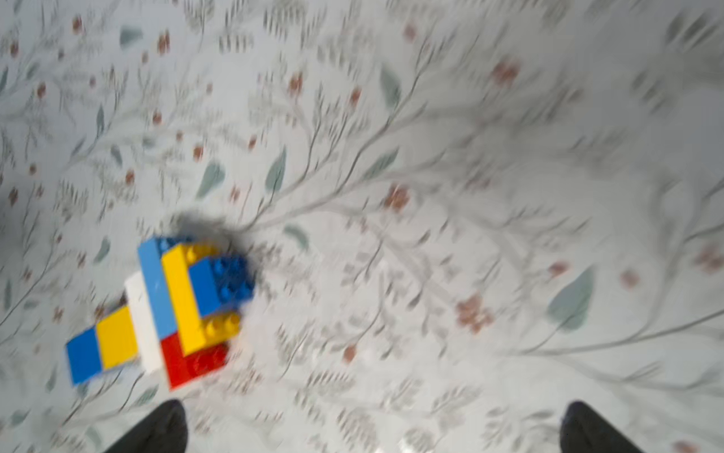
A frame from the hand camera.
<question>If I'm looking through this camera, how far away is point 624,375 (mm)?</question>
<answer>roughly 182 millimetres</answer>
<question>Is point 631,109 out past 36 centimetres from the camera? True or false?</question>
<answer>false</answer>
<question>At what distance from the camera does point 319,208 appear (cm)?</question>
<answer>roughly 25.5 centimetres</answer>
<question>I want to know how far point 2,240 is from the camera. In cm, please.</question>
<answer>roughly 39.5 centimetres</answer>
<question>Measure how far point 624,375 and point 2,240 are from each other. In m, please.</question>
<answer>roughly 0.532 metres</answer>
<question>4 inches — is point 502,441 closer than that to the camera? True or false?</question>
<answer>false</answer>
